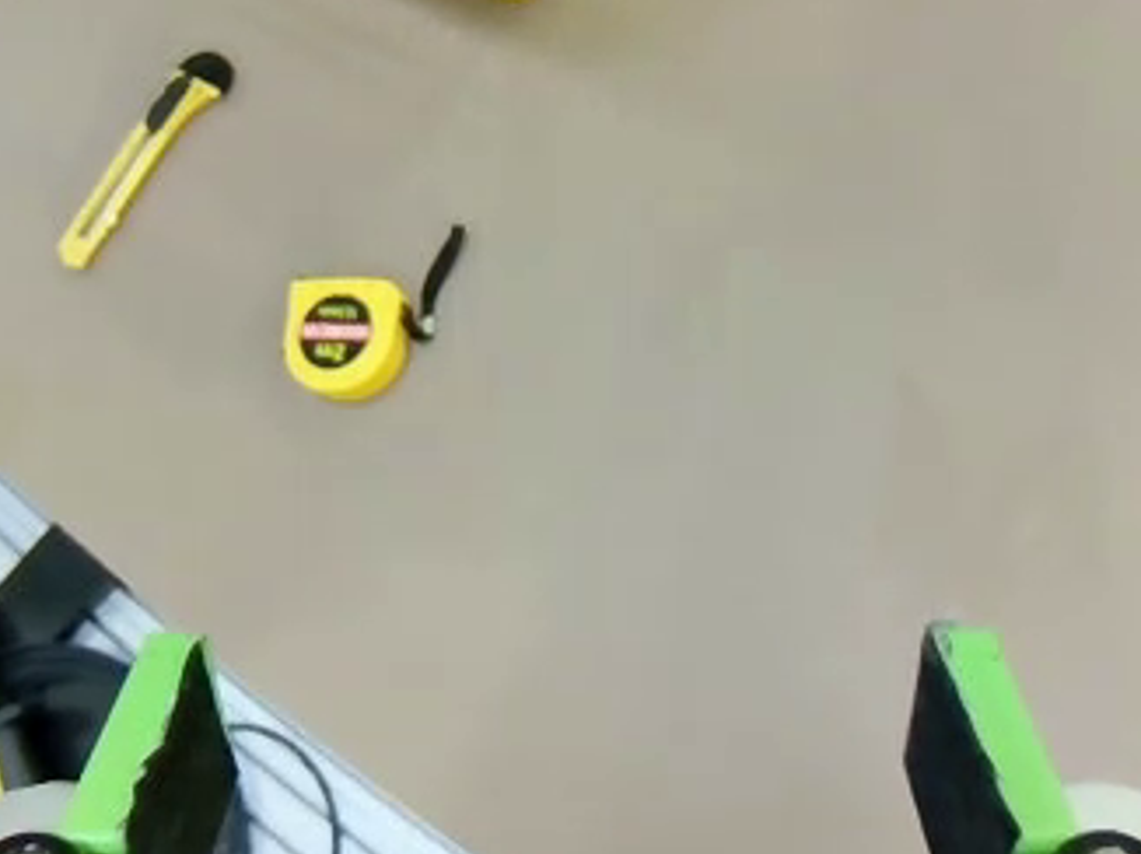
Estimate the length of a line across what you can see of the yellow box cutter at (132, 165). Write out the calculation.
True size ≈ 14.4 cm
Edges: (60, 257), (220, 57)
Size in pixels = sqrt((220 - 60)^2 + (257 - 57)^2) = 256 px
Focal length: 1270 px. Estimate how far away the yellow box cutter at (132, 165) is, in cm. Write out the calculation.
Distance = focal length * true size / size in pixels = 1270 * 14.4 / 256 = 71.4 cm
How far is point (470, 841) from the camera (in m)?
0.527
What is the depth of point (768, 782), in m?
0.509
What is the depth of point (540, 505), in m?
0.576
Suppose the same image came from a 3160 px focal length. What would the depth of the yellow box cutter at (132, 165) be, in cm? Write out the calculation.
Distance = focal length * true size / size in pixels = 3160 * 14.4 / 256 = 177.8 cm
